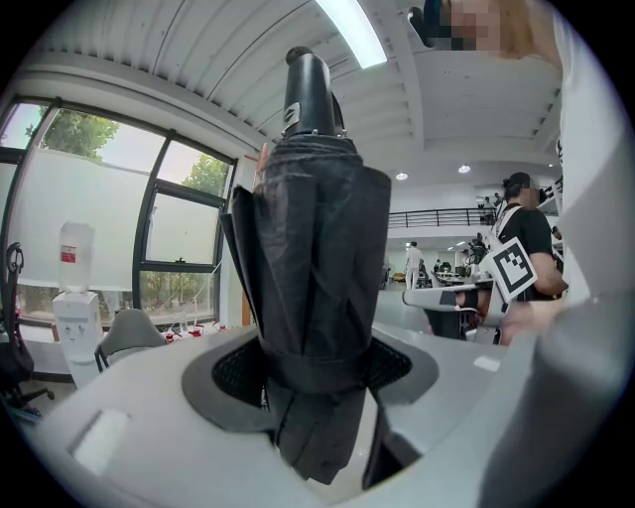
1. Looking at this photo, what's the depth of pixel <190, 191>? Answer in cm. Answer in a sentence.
The camera sees pixel <190, 191> at a depth of 134.9 cm.
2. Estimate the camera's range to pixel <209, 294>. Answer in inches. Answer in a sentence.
Pixel <209, 294> lies at roughly 64.4 in from the camera.
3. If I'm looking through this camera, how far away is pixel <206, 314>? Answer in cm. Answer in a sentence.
The depth of pixel <206, 314> is 158.2 cm.
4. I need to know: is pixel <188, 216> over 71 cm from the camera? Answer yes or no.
yes
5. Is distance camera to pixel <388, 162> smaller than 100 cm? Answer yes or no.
no
